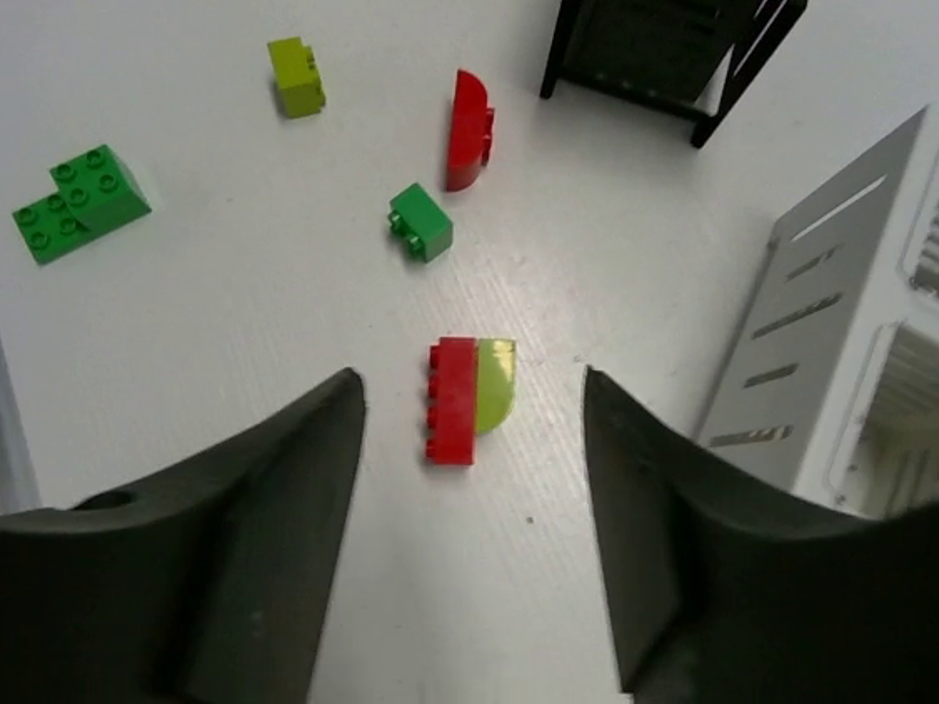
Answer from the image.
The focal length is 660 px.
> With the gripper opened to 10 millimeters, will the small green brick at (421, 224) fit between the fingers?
No.
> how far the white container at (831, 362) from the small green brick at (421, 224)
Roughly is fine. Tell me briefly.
Roughly 207 millimeters in a straight line.
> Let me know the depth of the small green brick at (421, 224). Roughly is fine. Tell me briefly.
Roughly 349 millimeters from the viewpoint.
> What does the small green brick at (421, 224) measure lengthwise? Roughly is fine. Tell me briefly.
Maybe 40 millimeters.
